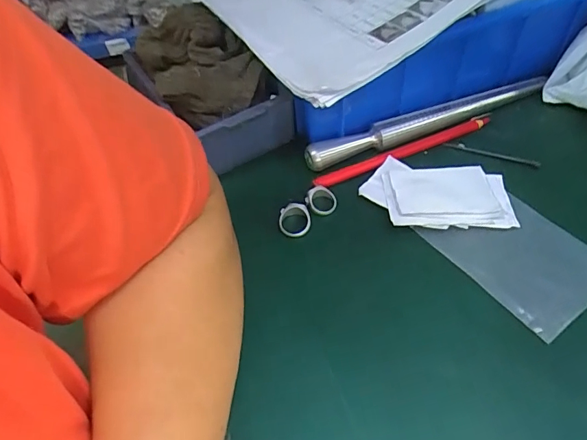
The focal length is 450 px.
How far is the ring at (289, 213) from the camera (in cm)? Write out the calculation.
Edges: (294, 202), (294, 238)
True span across the view ≈ 2.6 cm
Apparent span = 238 − 202 = 36 px
Distance = focal length × true span ÷ apparent span = 450 × 2.6 ÷ 36 = 32.5 cm
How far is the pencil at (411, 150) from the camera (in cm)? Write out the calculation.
Edges: (314, 185), (490, 119)
True span across the view ≈ 15.4 cm
Apparent span = √((490 − 314)² + (185 − 119)²) = 188 px
Distance = focal length × true span ÷ apparent span = 450 × 15.4 ÷ 188 = 36.9 cm
